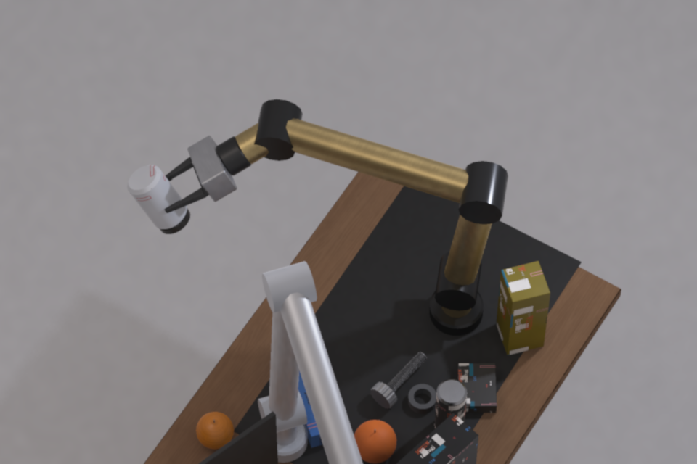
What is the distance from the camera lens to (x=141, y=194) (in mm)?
5000

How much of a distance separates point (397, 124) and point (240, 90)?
37.0 cm

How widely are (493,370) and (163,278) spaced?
1359 millimetres

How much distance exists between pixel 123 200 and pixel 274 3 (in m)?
0.632

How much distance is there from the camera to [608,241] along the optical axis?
6382mm

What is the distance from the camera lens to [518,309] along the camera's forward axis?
506.5 cm

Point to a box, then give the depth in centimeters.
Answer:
(478,386), 513.9 centimeters

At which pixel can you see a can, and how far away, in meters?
(450, 400), 5.003 meters

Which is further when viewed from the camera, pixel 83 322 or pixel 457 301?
pixel 83 322

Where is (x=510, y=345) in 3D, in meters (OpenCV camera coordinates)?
(0.291, 0.204, 5.172)

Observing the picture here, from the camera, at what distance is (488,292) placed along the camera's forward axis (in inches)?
207.45

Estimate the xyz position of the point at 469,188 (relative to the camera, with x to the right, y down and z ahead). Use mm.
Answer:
(203, -73, 4849)

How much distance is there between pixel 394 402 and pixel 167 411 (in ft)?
3.750

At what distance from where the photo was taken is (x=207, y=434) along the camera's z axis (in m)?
5.060

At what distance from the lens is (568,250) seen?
6370mm

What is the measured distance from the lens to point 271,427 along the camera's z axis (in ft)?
15.343

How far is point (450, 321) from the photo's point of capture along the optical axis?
5198 mm

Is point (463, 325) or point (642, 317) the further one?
point (642, 317)

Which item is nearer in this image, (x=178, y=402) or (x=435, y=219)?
(x=435, y=219)
